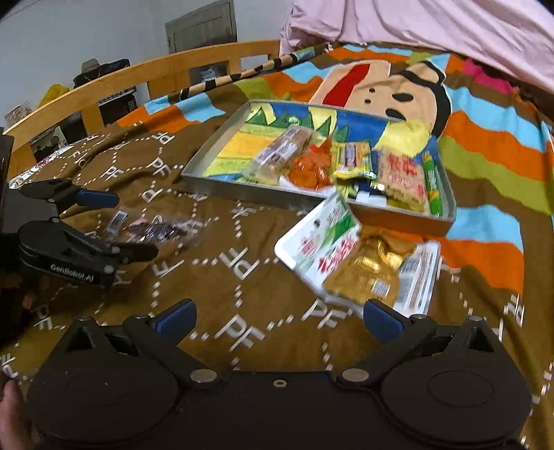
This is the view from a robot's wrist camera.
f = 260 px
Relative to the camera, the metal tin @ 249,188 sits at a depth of thirty-one centimetres.
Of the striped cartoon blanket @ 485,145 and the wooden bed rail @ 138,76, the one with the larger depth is the wooden bed rail.
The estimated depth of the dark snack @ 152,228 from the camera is twenty-eight centimetres.
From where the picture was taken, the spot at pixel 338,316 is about twenty centimetres away.
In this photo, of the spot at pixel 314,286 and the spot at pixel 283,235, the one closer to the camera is the spot at pixel 314,286.
